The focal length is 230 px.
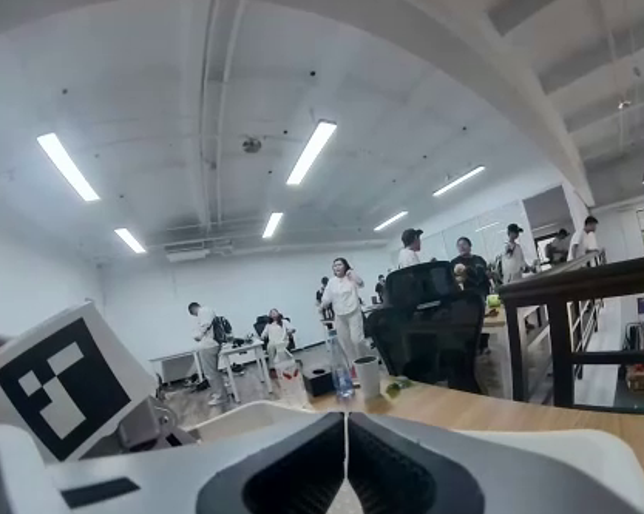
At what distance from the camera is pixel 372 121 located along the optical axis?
3416 mm

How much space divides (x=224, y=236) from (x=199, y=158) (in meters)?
2.40

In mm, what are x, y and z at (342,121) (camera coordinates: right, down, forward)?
(265, -2040, 3352)

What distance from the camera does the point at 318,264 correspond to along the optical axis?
6.36m

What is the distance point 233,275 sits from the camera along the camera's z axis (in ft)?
18.70

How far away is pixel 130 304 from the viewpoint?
475.8cm

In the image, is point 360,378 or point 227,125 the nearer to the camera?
point 360,378

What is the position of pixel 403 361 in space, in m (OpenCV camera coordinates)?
(0.350, 0.445, 0.893)

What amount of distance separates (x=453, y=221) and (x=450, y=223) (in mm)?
88

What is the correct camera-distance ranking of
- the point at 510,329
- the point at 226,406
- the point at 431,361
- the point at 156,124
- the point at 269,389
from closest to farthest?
the point at 510,329
the point at 431,361
the point at 156,124
the point at 226,406
the point at 269,389

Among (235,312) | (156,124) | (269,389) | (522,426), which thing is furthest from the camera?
(235,312)

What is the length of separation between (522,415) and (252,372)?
16.451 feet

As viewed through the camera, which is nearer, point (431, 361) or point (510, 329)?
point (510, 329)

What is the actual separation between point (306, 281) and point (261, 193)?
248.9 centimetres

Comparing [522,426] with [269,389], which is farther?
[269,389]

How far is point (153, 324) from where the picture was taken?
15.829 ft

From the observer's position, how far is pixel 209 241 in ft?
17.57

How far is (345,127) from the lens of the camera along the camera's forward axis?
11.475ft

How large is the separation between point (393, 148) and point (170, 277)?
5628 mm

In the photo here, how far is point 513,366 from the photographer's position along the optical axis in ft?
1.81

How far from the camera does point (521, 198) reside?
369.5 centimetres

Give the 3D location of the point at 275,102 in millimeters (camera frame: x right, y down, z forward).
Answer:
(-605, -1972, 2803)

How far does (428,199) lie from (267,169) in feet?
12.77
